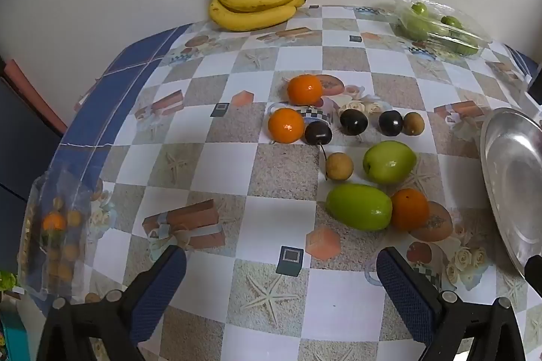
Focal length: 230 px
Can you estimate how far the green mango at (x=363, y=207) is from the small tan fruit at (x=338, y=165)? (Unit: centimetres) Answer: Roughly 4.7 cm.
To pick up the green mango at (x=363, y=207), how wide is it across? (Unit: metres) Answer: About 0.036 m.
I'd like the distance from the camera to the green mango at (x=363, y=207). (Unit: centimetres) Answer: Its depth is about 16.9 cm.
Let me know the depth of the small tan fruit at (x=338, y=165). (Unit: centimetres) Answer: It's about 19.9 cm away.
